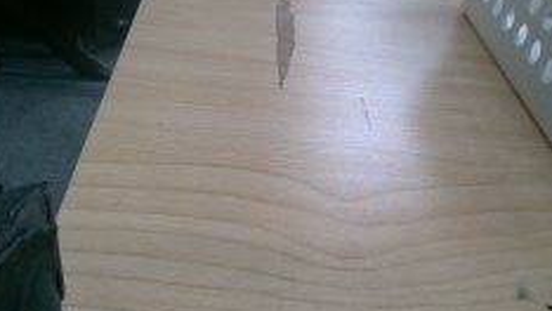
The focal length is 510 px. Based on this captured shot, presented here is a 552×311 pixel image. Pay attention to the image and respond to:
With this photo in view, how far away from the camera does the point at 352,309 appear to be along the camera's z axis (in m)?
0.14

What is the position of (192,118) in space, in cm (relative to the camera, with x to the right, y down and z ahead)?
(-3.3, -1.4, 19.9)

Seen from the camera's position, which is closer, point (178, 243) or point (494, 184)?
point (178, 243)

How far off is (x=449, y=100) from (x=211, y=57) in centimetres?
10.9

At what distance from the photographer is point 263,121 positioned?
204mm

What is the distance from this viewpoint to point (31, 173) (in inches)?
46.56

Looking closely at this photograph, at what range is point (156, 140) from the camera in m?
0.19

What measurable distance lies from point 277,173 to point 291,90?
0.05 metres

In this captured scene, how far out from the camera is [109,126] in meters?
0.19

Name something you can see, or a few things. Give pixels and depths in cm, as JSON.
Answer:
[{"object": "dark scuff", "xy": [286, 27], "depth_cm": 26.8}]

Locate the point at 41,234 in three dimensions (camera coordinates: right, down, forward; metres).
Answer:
(-0.036, 0.012, 0.078)

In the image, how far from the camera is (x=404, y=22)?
0.949 feet

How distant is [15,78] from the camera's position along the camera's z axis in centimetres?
145.3

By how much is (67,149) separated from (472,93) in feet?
3.89

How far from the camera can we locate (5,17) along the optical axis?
1.40 m

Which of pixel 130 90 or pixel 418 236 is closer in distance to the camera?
pixel 418 236

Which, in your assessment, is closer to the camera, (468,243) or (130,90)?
(468,243)

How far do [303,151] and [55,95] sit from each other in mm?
1387
